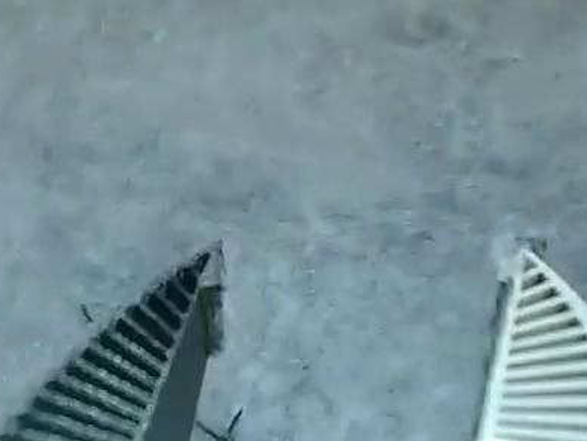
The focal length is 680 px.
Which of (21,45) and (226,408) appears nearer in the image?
(226,408)

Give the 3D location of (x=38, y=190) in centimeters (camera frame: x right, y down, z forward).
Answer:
(-10.9, -1.3, 28.3)

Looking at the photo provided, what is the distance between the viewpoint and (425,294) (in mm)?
240

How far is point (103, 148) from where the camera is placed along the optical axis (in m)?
0.28

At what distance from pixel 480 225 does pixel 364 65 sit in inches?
3.21

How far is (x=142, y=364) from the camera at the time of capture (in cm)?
10.1

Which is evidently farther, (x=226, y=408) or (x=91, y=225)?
(x=91, y=225)

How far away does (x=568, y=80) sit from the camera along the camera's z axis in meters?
0.26

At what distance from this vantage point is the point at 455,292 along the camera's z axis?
238 millimetres

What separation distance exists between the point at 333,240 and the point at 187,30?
0.12 m

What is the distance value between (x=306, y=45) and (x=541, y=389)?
0.716 feet

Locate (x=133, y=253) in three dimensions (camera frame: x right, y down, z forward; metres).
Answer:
(-0.063, 0.013, 0.264)

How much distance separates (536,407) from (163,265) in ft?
0.62

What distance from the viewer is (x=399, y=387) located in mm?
230

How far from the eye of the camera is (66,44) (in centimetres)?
31.2

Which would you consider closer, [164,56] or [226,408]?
[226,408]

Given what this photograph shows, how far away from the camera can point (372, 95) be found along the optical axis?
0.894 ft

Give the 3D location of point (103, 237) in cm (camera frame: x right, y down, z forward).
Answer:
(-7.6, 0.7, 26.9)

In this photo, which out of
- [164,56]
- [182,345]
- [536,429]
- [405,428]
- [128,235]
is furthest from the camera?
[164,56]

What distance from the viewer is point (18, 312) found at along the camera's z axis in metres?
0.26

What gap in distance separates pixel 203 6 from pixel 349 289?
0.15m

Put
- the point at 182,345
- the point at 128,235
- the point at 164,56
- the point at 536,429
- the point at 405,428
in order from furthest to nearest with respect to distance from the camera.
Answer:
1. the point at 164,56
2. the point at 128,235
3. the point at 405,428
4. the point at 182,345
5. the point at 536,429

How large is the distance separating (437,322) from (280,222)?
66mm
